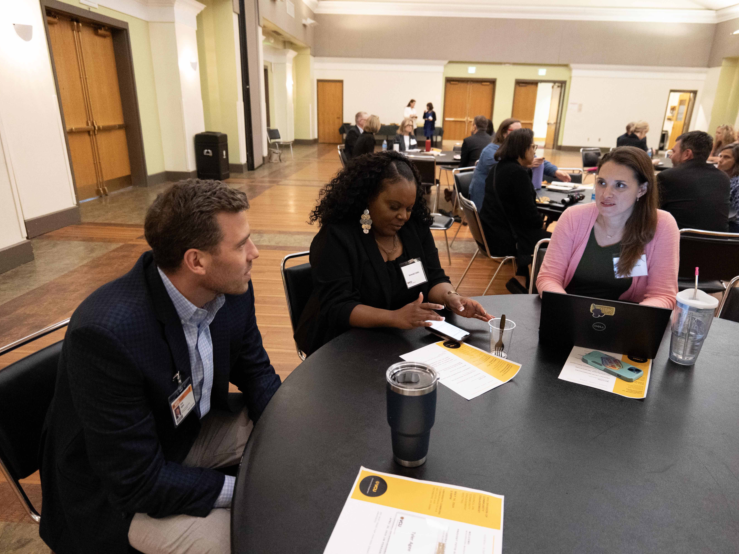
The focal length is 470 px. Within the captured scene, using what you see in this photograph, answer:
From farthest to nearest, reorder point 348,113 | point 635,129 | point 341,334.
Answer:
point 348,113 → point 635,129 → point 341,334

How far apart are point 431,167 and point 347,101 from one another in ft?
36.9

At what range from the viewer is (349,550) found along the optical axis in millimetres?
741

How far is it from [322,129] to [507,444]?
16826 mm

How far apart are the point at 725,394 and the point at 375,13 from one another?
16.2m

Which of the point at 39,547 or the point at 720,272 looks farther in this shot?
the point at 720,272

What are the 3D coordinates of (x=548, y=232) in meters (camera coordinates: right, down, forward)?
(1.48, -0.37, 3.85)

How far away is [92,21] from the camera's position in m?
6.49

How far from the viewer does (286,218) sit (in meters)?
6.22

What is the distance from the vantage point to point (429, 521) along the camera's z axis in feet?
2.60

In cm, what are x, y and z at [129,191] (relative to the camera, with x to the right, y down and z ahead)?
(-379, -135, 753)

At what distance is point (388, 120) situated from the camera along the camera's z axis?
15.9m

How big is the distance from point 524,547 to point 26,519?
183cm

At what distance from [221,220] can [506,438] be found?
812 millimetres

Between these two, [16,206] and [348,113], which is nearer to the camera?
[16,206]

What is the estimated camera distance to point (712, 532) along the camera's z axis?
2.55 ft

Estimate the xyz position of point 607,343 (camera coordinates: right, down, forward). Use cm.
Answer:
(66, 19, 129)

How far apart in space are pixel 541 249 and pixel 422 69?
14592 millimetres

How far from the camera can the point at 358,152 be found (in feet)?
21.9

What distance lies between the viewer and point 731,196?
155 inches

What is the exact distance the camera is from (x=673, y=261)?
71.4 inches

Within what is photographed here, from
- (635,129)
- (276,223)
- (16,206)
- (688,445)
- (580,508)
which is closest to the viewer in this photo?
(580,508)

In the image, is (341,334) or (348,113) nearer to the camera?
(341,334)
